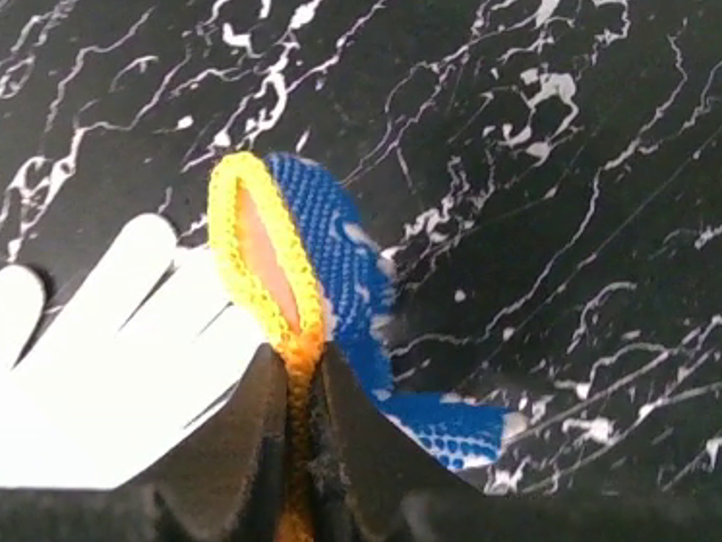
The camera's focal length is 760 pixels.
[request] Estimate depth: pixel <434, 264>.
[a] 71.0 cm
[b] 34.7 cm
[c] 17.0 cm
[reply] [b]
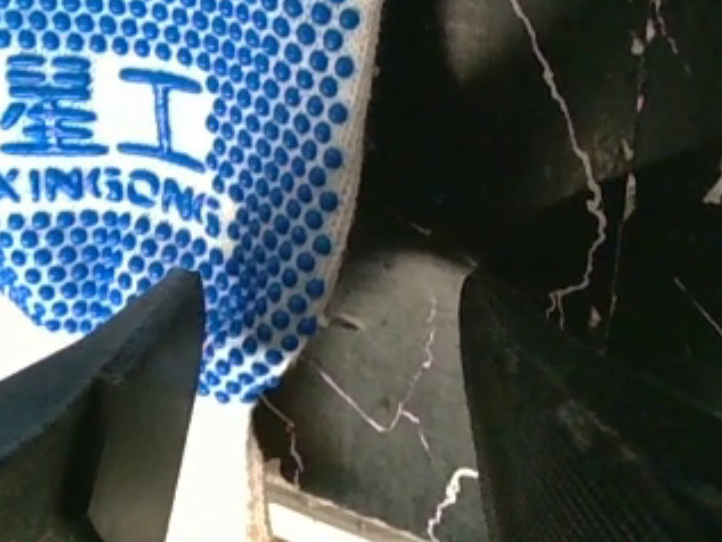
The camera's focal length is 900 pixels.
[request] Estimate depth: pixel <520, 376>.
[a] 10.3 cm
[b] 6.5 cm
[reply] [a]
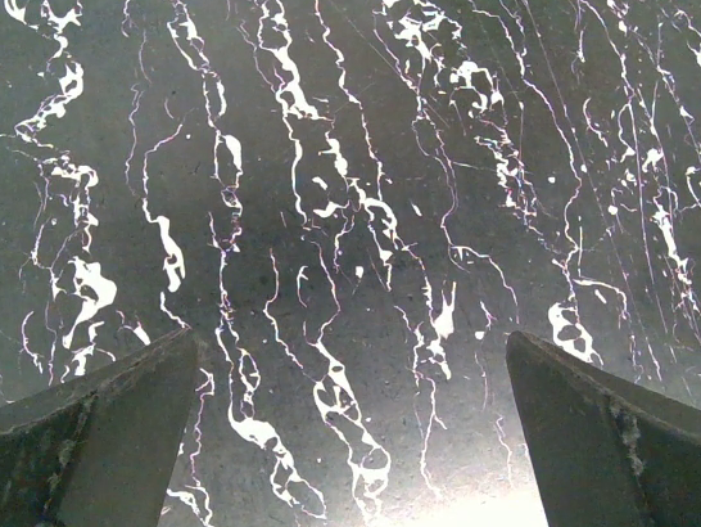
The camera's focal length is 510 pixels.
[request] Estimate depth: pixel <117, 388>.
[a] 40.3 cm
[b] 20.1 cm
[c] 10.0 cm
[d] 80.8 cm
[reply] [c]
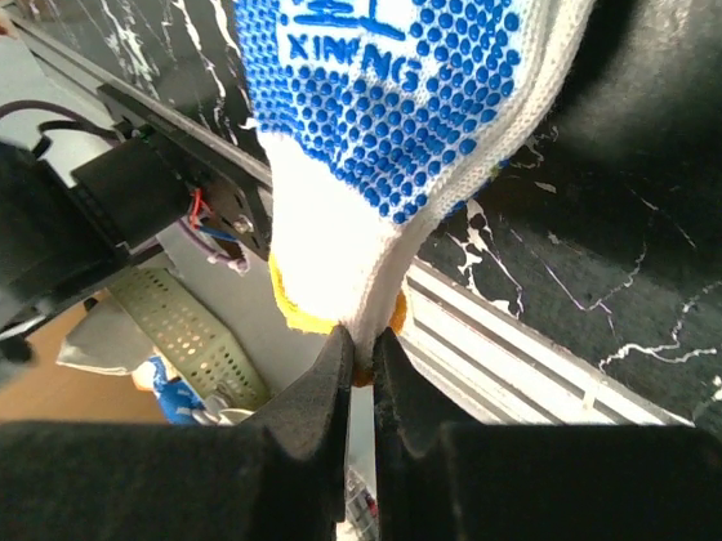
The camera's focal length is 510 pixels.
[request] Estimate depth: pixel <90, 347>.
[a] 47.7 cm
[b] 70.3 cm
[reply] [b]
